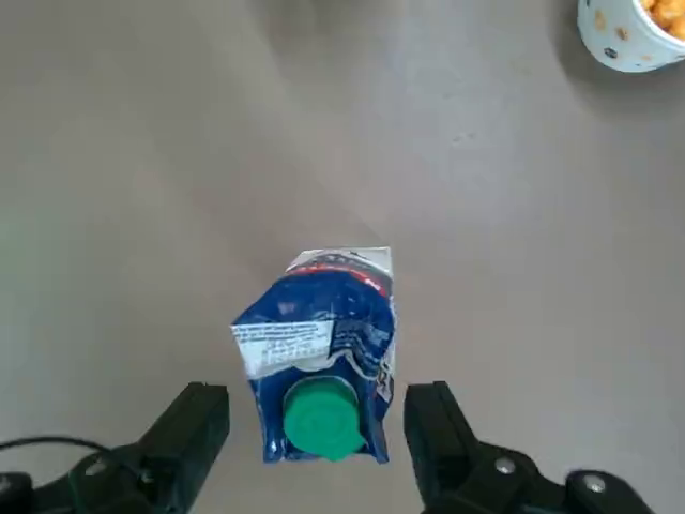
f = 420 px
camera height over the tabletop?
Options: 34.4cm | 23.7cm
34.4cm
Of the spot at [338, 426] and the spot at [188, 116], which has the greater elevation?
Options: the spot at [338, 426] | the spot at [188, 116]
the spot at [338, 426]
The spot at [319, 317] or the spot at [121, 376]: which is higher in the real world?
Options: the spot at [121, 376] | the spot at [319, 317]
the spot at [319, 317]
